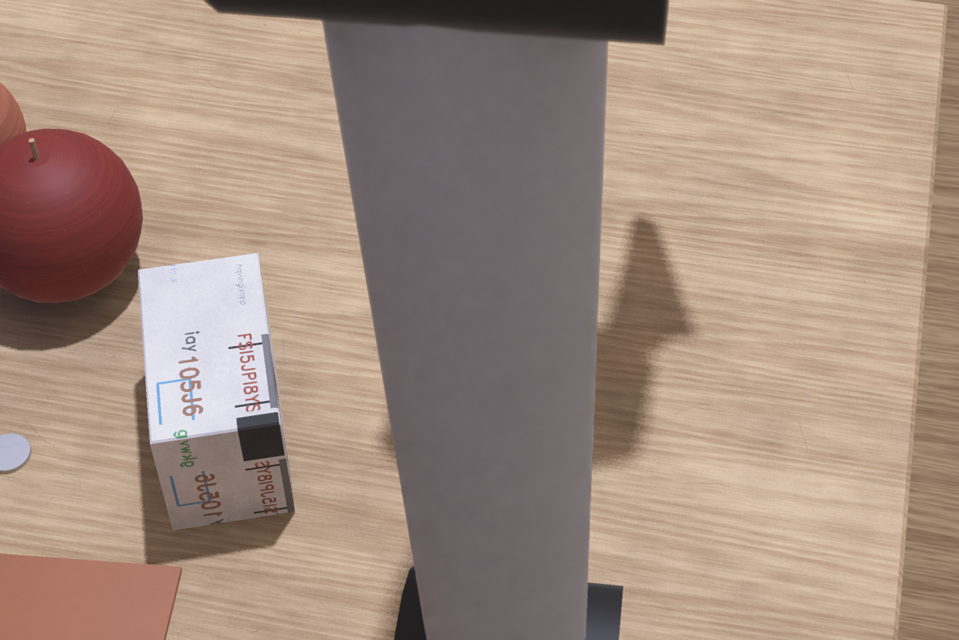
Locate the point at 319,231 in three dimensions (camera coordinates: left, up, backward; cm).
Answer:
(7.5, 4.2, -83.9)

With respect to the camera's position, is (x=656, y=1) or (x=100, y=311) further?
(x=100, y=311)

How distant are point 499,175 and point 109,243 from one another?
0.504m

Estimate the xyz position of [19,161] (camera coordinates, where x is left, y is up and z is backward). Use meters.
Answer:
(0.198, 0.068, -0.769)

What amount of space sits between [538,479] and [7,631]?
0.365 m

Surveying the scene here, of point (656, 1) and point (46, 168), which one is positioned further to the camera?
point (46, 168)

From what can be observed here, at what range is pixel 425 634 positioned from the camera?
538mm

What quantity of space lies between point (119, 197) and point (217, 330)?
9.7cm

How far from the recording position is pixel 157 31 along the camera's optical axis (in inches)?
36.79

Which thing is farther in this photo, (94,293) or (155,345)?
(94,293)

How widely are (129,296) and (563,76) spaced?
55.6 cm

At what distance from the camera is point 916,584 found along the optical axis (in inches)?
66.93

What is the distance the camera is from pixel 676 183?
0.856 meters

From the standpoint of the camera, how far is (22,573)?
2.347ft

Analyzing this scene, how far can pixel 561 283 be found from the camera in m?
0.339

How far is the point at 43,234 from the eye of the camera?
2.495 feet

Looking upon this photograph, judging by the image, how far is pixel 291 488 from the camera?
72.2cm
